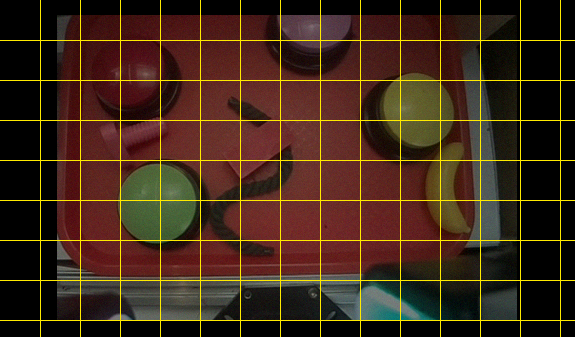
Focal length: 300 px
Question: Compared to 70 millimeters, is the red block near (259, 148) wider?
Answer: No.

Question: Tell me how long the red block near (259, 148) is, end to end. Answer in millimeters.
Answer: 67 millimeters.

